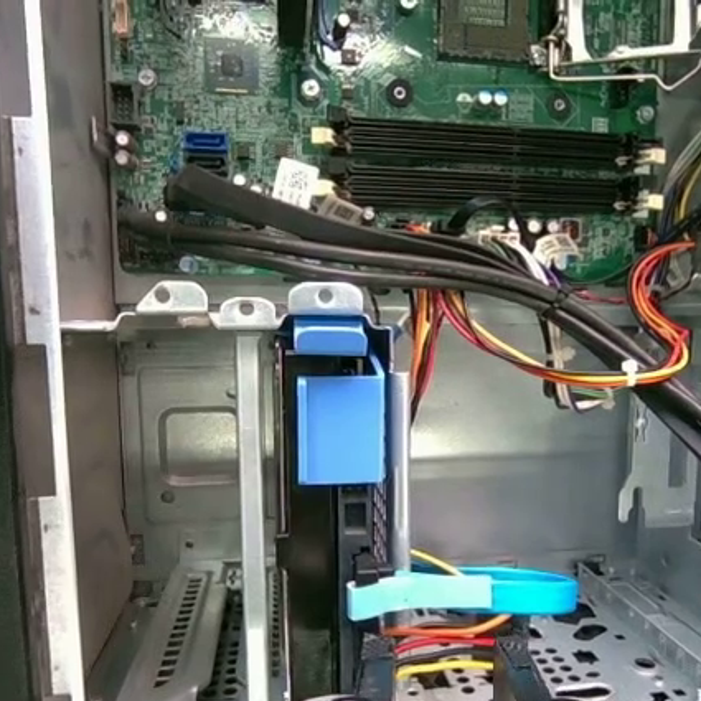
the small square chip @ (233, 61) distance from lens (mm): 271
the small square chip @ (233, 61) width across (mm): 22
